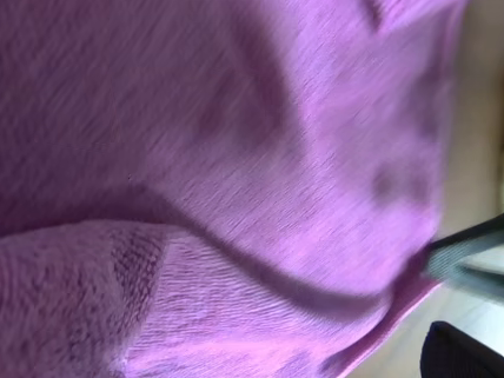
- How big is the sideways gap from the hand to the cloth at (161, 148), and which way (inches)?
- Left by 1 in.
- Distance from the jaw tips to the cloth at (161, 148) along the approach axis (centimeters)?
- Around 3 cm.
